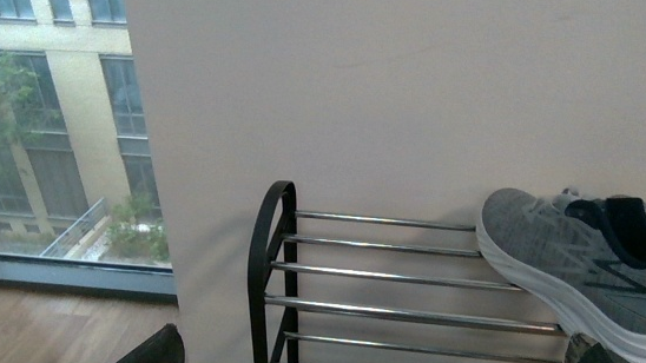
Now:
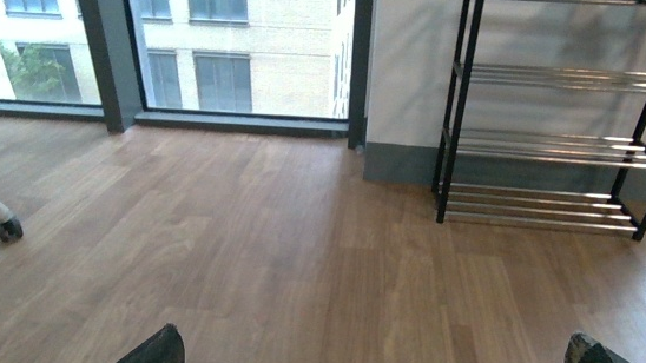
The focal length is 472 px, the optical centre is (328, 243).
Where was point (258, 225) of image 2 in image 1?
hidden
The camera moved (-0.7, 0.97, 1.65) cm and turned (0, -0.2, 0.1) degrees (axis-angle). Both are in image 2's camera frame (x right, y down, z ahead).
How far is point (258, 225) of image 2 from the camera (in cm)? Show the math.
Match in image 1: hidden, so can't triangulate
Depth by eye: about 116.6 cm
